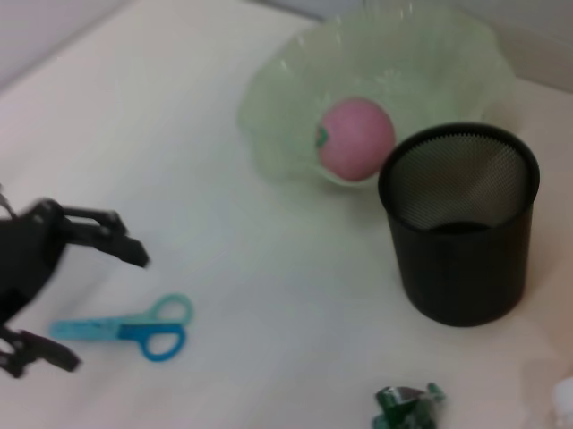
Looking at the surface at (x=41, y=196) and the surface at (x=366, y=249), the one further back is the surface at (x=41, y=196).
Measured from the camera, the closer of the surface at (x=226, y=227) and the surface at (x=179, y=374) is the surface at (x=179, y=374).
The camera sees the surface at (x=197, y=173) at a depth of 20.0 inches.
In this image, the depth of the surface at (x=519, y=300) is roughly 13.5 inches.
The distance from the camera to the surface at (x=298, y=222) comes out to 17.2 inches.
distance from the surface at (x=298, y=222) to the surface at (x=226, y=227) is roughly 2.5 inches
